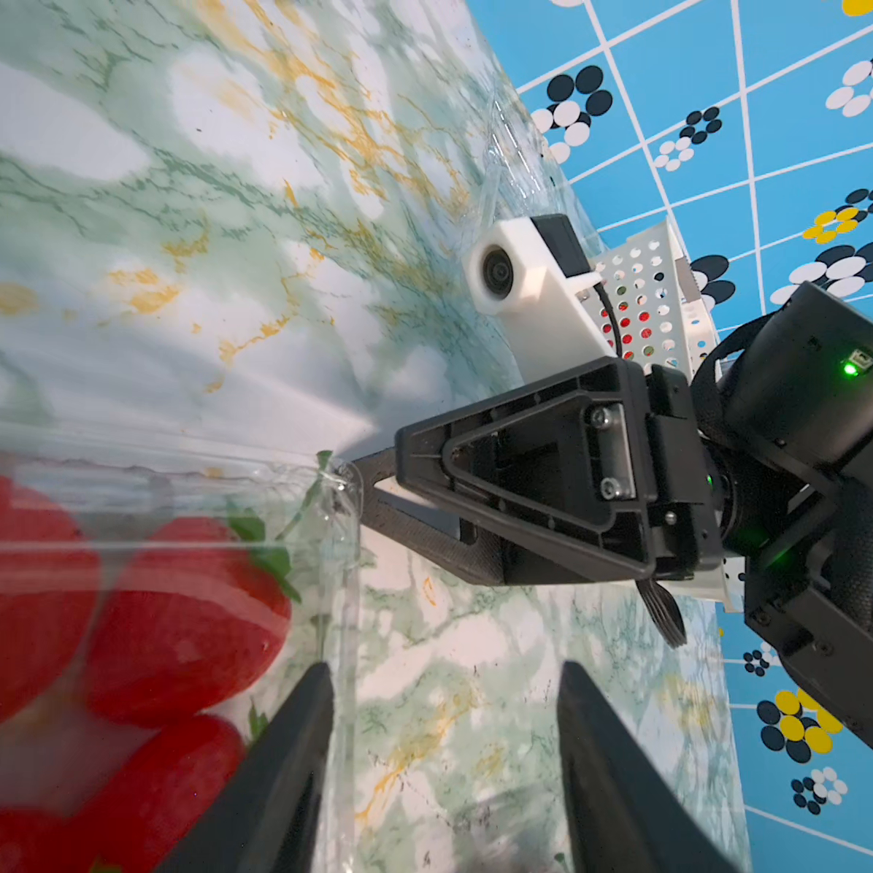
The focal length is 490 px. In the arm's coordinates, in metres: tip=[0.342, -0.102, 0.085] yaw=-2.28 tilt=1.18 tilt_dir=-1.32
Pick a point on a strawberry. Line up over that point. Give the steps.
Strawberry: at (195, 615)
Going straight down, the gripper lands at: (250, 675)
Gap right in the image ≈ -0.017 m
Gap up in the image ≈ 0.013 m
Image right, in the arm's axes = (cos(yaw), sin(yaw)) = (cos(-2.28), sin(-2.28)) = (-0.651, -0.759)
Image up, in the arm's axes = (-sin(yaw), cos(yaw)) = (0.759, -0.651)
Move = gap right · image right + gap up · image up = -0.017 · (-0.651, -0.759) + 0.013 · (0.759, -0.651) = (0.021, 0.004) m
Goal = tip + move = (0.342, -0.102) + (0.021, 0.004) = (0.363, -0.098) m
Length of the move = √(0.021² + 0.004²) = 0.021 m
Lined up before the move (within 0.02 m)? 0.021 ≥ 0.02, so no
